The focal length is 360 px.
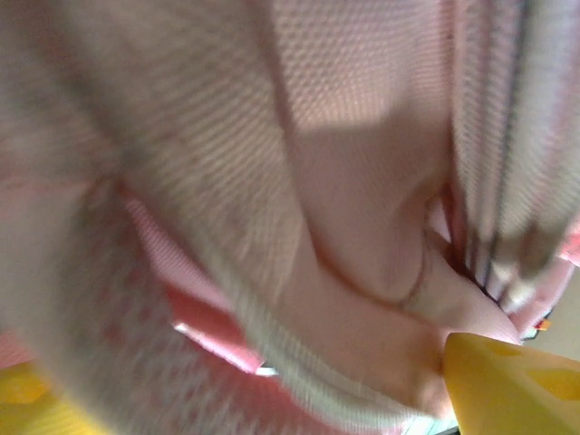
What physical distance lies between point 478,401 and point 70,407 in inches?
3.27

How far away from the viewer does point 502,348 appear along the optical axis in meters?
0.081

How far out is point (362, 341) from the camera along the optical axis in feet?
0.293

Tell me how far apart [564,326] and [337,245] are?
0.816 metres

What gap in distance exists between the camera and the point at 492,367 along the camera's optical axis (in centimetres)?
7.5

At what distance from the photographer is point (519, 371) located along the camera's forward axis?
7.1cm

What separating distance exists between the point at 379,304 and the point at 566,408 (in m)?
0.044

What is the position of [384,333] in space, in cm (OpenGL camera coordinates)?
(2.5, -3.0, -9.4)

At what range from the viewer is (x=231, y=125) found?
2.46 inches

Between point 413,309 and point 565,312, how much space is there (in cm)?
78.6

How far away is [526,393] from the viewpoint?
6.5 cm

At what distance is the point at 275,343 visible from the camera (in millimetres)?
76

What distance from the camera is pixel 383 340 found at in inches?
3.66

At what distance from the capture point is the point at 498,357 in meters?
0.076

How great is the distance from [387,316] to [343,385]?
2.4 cm

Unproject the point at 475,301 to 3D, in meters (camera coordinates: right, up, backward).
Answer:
(0.057, -0.025, -0.109)

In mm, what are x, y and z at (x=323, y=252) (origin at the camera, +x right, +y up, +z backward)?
(8, -8, -86)
